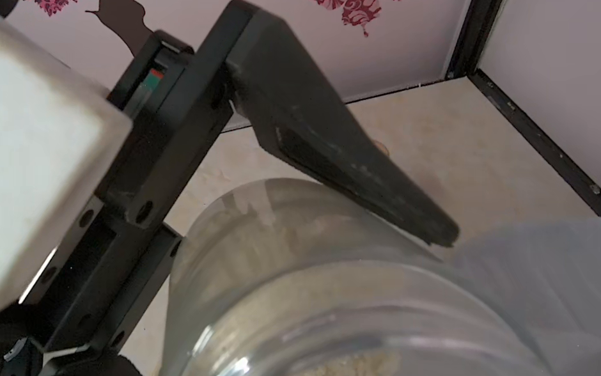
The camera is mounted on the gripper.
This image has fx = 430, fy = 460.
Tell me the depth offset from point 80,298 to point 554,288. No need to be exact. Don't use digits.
six inches
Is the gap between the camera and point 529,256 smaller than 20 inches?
yep
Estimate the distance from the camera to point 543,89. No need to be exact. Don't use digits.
twenty-eight inches
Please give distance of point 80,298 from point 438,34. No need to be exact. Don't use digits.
thirty inches
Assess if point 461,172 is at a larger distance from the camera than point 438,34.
nope
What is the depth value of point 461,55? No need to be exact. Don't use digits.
thirty-two inches
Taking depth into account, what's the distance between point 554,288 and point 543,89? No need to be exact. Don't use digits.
twenty-one inches
